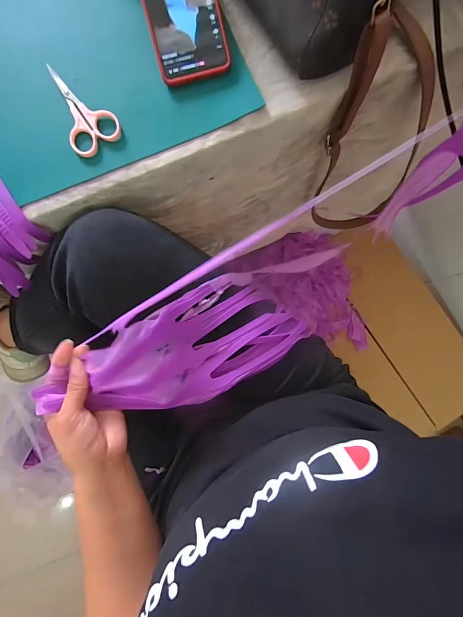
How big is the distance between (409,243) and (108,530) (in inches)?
36.46

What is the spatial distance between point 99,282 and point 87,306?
39 mm

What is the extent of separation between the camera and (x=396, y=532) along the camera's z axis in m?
0.185

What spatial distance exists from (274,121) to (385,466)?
347 millimetres

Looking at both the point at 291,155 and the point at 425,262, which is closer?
the point at 291,155

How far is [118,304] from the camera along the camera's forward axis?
0.363m

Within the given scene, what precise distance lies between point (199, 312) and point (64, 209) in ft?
0.631

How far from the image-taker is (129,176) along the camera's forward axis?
35.1cm

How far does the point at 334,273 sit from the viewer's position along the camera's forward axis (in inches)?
30.94

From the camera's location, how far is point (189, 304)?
36.0 centimetres

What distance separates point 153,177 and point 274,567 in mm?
371

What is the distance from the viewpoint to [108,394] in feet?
1.105

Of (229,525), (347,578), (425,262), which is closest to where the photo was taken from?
(347,578)

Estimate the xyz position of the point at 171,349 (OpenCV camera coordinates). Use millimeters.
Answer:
(-69, 47, 360)

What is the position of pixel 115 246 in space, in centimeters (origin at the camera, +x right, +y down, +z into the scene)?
(-12.6, -6.7, 34.2)

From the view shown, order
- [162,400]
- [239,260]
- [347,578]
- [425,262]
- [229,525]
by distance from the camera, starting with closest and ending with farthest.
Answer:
[347,578] < [229,525] < [162,400] < [239,260] < [425,262]

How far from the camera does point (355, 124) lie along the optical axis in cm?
42.6

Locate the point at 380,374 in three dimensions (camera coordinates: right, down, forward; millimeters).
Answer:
(388, 173, 825)

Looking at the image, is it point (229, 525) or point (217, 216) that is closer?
point (229, 525)

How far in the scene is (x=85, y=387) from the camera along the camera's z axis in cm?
32.5

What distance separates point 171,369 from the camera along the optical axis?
359mm

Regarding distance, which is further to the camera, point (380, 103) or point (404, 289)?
point (404, 289)

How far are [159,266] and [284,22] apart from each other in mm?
275
